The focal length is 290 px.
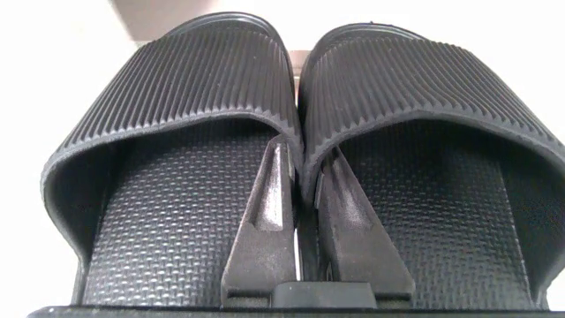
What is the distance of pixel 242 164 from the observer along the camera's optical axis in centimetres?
13.8

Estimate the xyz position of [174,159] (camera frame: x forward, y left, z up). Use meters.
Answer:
(0.148, 0.055, -0.001)

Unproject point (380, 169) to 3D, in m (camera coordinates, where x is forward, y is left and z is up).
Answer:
(0.140, -0.048, -0.006)

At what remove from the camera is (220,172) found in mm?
139

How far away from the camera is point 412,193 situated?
137mm

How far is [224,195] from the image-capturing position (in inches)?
5.18

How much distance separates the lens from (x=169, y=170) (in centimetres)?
14.5

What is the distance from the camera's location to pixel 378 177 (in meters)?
0.14

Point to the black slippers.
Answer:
(203,115)

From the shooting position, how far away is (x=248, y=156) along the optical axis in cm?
13.8

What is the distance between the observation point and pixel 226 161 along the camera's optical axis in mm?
142
